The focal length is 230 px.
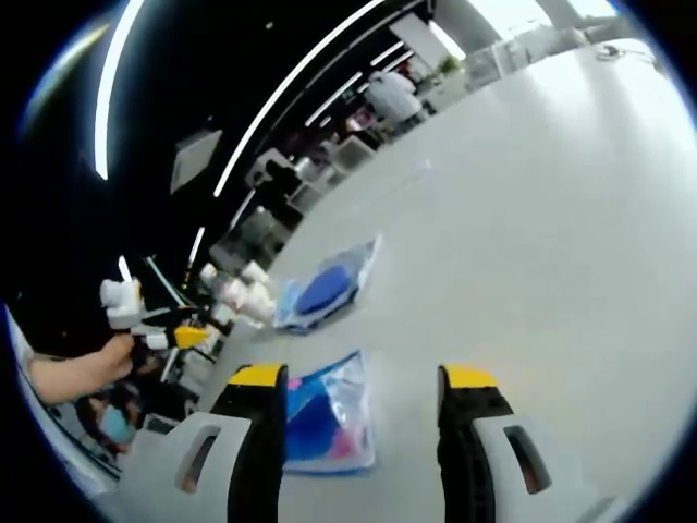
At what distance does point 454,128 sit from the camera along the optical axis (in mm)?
464

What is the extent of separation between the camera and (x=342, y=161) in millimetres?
2480

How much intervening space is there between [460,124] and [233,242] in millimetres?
4836

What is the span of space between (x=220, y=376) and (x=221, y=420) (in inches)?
22.91

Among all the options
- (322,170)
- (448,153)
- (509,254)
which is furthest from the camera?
(322,170)

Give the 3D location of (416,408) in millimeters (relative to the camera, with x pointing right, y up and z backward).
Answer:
(37, -91, -124)

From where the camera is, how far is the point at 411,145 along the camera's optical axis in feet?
2.116

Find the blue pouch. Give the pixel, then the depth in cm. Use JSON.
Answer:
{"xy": [323, 289], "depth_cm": 32.9}

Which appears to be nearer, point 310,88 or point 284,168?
point 284,168

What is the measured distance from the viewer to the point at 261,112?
317.3 cm

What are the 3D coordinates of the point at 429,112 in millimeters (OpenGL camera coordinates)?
(889, 1931, -2350)

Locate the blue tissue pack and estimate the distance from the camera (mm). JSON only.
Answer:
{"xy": [323, 424], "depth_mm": 147}

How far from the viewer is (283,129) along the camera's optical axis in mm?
3961

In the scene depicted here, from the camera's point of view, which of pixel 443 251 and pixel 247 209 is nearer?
pixel 443 251

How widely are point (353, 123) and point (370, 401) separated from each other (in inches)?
135.29

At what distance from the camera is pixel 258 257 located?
4459 mm

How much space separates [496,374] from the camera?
4.07 inches

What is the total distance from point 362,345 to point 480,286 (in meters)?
0.118

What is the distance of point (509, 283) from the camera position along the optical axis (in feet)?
0.445
